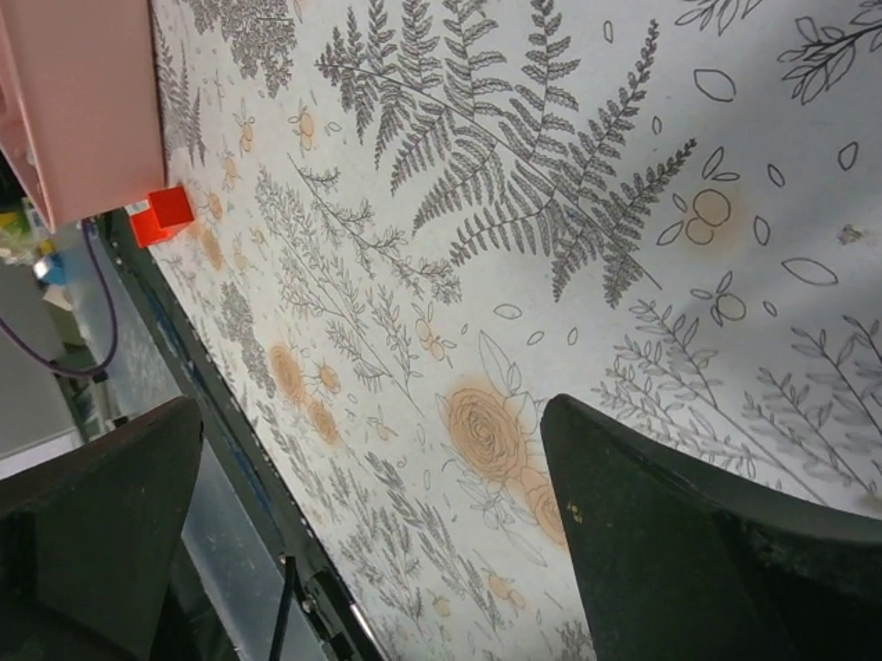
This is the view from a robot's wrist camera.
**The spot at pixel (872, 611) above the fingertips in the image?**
no

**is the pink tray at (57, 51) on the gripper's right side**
no

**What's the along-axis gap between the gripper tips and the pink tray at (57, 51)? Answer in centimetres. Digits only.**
26.0

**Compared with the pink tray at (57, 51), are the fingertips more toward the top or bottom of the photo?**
bottom

